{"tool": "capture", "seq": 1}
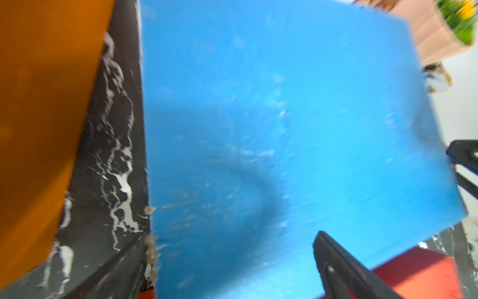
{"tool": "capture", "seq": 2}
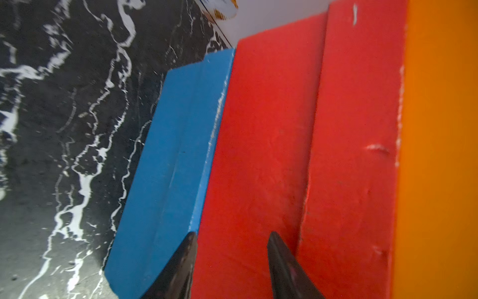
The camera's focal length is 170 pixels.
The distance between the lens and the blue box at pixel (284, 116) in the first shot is 129 mm.
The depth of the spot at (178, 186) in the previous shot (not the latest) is 96 mm.
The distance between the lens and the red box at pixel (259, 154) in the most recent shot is 126 mm.
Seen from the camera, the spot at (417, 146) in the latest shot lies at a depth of 80 mm.
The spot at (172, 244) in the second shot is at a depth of 139 mm.
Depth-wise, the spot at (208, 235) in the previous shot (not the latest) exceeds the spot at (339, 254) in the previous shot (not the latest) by 20 mm.
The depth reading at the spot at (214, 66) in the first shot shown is 115 mm.
